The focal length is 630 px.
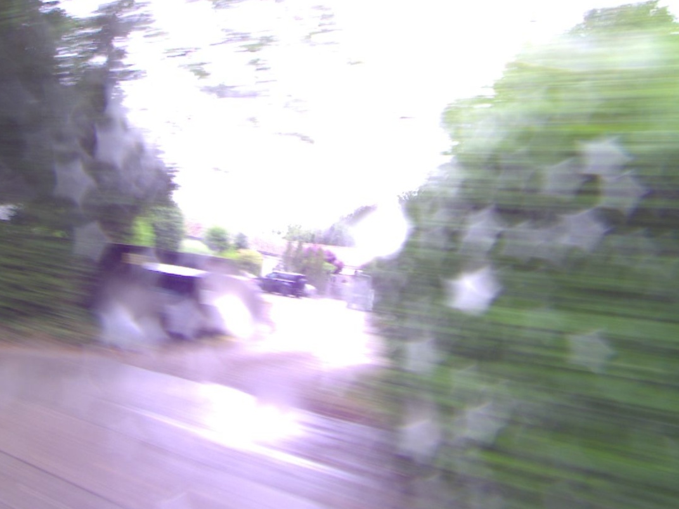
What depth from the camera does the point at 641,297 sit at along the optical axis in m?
3.22

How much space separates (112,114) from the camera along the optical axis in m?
9.48

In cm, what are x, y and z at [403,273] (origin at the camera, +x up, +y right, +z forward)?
(-17, 57, 575)

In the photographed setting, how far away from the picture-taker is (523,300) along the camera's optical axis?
3683 mm

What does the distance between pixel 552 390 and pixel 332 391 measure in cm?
581

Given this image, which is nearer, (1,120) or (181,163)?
(1,120)

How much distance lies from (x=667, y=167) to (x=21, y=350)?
328 inches

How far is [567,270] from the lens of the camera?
11.6 ft

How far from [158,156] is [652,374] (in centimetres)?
908

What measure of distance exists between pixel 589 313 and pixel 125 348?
8.65m

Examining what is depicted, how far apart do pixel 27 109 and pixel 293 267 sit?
51.1 m

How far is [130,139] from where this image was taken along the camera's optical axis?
9595mm

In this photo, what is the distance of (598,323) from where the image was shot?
336 centimetres

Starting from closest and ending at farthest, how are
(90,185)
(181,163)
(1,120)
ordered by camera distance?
(1,120) → (90,185) → (181,163)

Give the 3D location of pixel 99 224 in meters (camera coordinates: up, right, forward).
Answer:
(0.48, -3.97, 10.07)

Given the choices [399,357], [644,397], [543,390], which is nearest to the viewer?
[644,397]

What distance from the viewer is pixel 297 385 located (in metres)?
9.35

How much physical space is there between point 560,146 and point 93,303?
1021 cm

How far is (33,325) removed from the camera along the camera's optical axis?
9.43m

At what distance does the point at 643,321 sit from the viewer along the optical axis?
3145 mm

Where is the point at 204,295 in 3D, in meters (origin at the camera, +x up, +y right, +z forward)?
(-0.83, -2.82, 12.82)

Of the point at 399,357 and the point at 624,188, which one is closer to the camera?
the point at 624,188

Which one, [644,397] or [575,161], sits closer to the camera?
[644,397]
